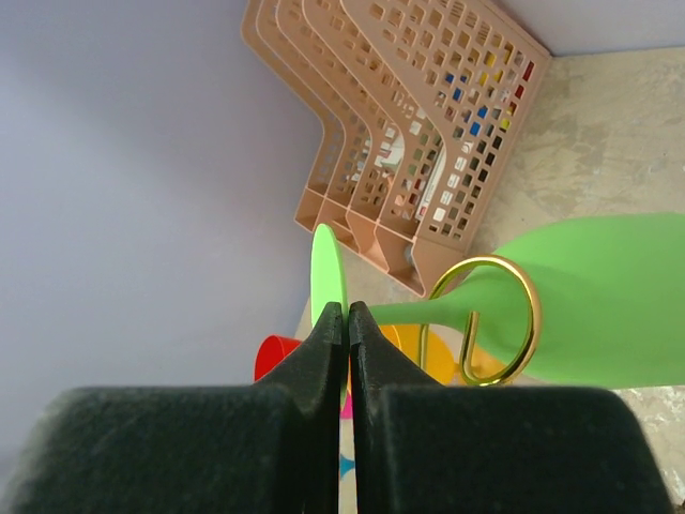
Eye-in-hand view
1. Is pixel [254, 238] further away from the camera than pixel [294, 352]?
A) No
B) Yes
B) Yes
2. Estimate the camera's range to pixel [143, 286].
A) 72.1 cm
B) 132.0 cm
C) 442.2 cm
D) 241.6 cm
A) 72.1 cm
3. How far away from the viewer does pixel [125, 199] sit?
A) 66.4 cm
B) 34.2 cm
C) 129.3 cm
A) 66.4 cm
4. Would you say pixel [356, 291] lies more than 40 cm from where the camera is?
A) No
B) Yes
B) Yes
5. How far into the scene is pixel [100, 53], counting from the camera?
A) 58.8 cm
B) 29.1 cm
A) 58.8 cm
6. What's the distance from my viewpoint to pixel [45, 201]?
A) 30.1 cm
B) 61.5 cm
B) 61.5 cm
